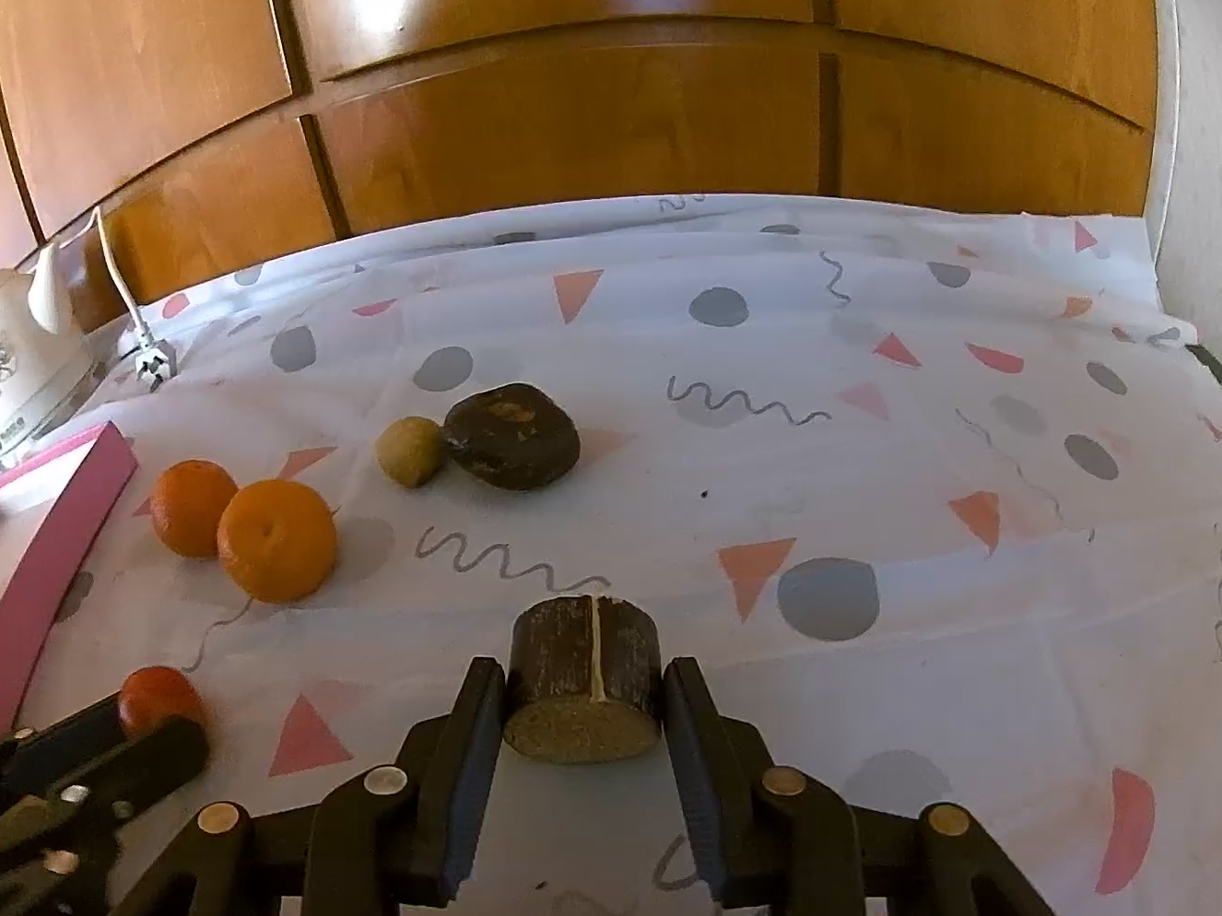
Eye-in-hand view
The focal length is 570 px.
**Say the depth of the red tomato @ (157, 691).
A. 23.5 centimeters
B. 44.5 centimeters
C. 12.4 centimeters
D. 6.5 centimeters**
C. 12.4 centimeters

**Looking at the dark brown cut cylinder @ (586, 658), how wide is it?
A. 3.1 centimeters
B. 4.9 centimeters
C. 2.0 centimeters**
A. 3.1 centimeters

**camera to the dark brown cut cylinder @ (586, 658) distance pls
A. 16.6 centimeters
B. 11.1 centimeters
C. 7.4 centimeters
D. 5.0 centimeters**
B. 11.1 centimeters

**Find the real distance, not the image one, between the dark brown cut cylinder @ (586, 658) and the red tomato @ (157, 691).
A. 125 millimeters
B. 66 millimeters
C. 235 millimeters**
A. 125 millimeters

